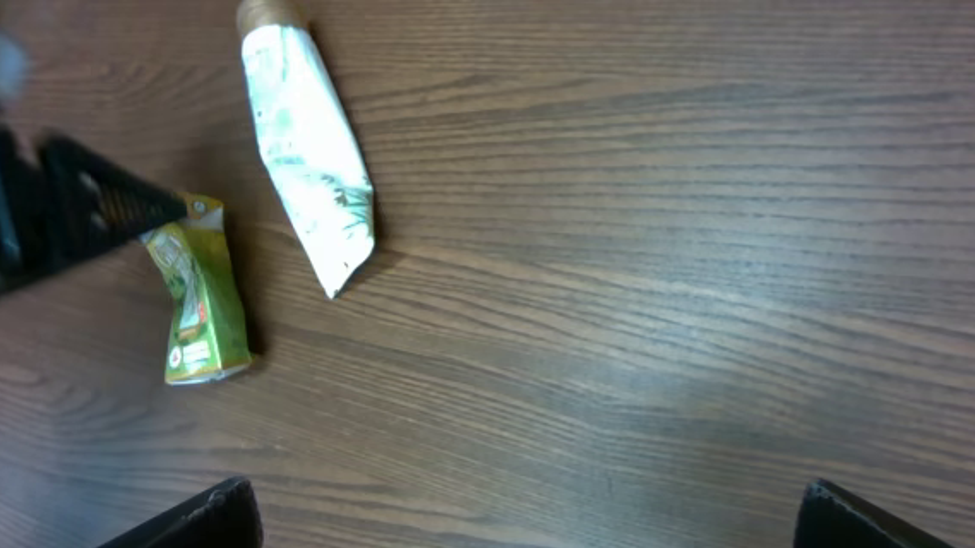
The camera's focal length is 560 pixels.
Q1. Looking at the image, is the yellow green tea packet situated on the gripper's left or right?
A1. left

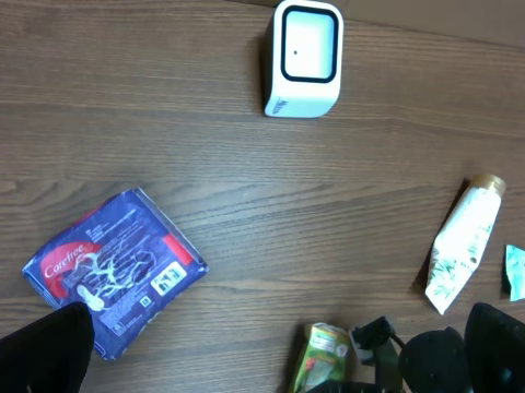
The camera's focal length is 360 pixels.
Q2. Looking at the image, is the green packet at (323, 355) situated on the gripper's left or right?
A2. right

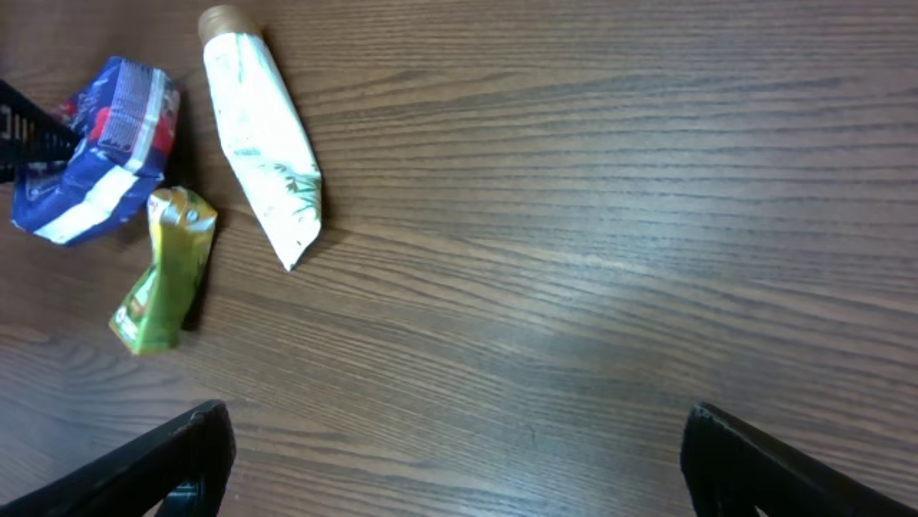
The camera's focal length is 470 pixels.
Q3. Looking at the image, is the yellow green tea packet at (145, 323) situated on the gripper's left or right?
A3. left

